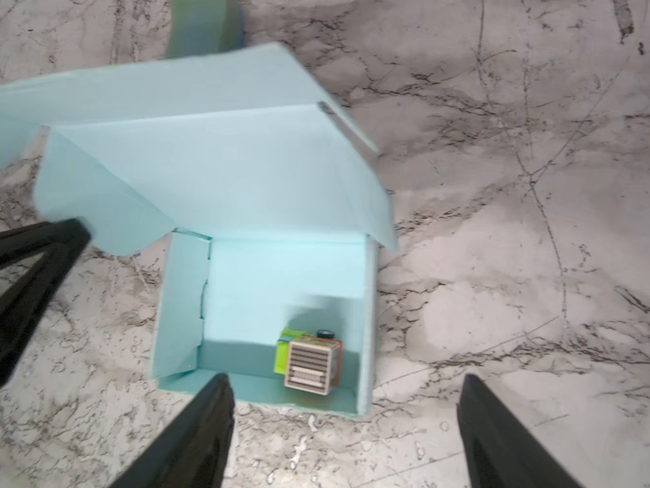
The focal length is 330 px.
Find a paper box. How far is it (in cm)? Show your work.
Location: (214, 150)
Endpoints: (85, 70), (372, 378)
Apparent span = sqrt((372 - 85)**2 + (378 - 70)**2) = 421 px
True span ~ 20.9 cm
Distance from the camera = focal length * true span / apparent span = 330 * 20.9 / 421 = 16.4 cm
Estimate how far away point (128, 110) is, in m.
0.14
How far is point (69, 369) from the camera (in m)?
0.30
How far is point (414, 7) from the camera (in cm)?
27.5
